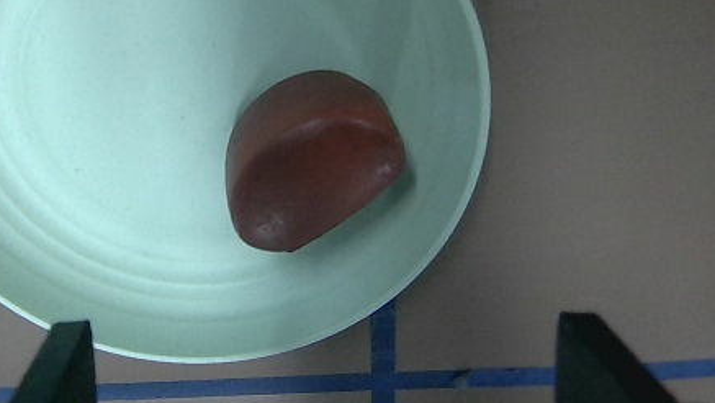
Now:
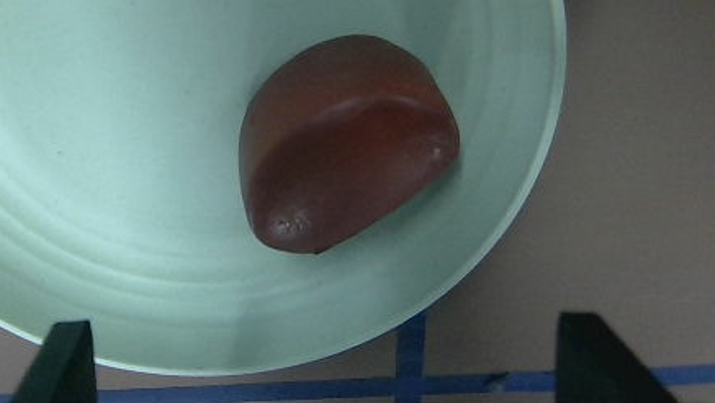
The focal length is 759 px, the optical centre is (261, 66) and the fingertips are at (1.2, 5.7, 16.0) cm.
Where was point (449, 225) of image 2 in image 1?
[405, 230]
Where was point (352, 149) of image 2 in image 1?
[315, 162]
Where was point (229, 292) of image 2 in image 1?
[220, 290]
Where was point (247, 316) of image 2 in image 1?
[236, 312]
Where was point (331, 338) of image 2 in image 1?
[307, 330]
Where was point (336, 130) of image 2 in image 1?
[302, 145]
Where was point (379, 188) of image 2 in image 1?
[340, 195]
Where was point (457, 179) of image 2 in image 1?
[412, 190]
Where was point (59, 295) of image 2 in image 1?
[75, 293]
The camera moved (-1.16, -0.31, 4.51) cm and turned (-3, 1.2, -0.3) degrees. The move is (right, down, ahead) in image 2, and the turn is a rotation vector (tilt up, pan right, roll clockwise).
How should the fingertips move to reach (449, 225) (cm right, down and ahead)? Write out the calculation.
Match in image 1: (405, 230)
Lens distortion: small
Corrected for the turn = (405, 230) rotated by (3, -1.2, 0.3) degrees = (387, 189)
Disparity in x = 387 − 449 = -62 px
Pixels from centre = 387 − 261 = 126 px
Depth = (focal length × move right − pixels from centre × move ahead) / disparity = (759 × (-1.16) − 126 × 4.51) / (-62) = (-880.44 − 568.26) / (-62) = -1448.7 / (-62) = 23.4 cm
Right of the camera = (x − centre x) × depth / focal length = (449 − 261) × 23.4 / 759 = 5.8 cm
Down from the camera = (y − centre y) × depth / focal length = (225 − 66) × 23.4 / 759 = 4.9 cm
Offset = (right, down, depth) − fingertips = (5.8, 4.9, 23.4) − (1.2, 5.7, 16.0) = (4.6, -0.8, 7.4) cm
Between the fingers? no
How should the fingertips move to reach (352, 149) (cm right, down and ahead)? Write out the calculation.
Match in image 1: (315, 162)
Lens distortion: small
Corrected for the turn = (315, 162) rotated by (3, -1.2, 0.3) degrees = (298, 122)
Disparity in x = 298 − 352 = -54 px
Pixels from centre = 298 − 261 = 37 px
Depth = (focal length × move right − pixels from centre × move ahead) / disparity = (759 × (-1.16) − 37 × 4.51) / (-54) = (-880.44 − 166.87) / (-54) = -1047.31 / (-54) = 19.4 cm
Right of the camera = (x − centre x) × depth / focal length = (352 − 261) × 19.4 / 759 = 2.3 cm
Down from the camera = (y − centre y) × depth / focal length = (149 − 66) × 19.4 / 759 = 2.1 cm
Offset = (right, down, depth) − fingertips = (2.3, 2.1, 19.4) − (1.2, 5.7, 16.0) = (1.1, -3.6, 3.4) cm
Between the fingers? no
